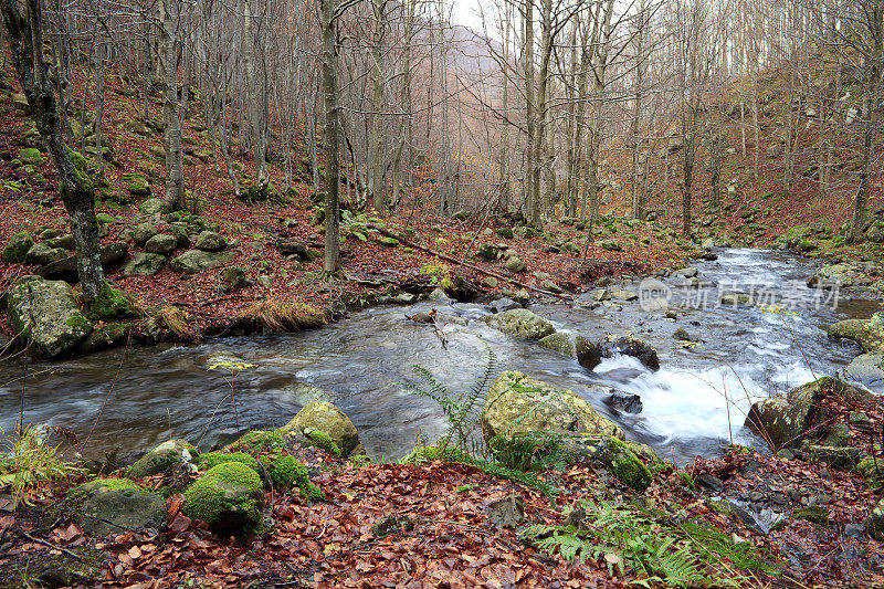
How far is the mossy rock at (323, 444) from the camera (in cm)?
451.2
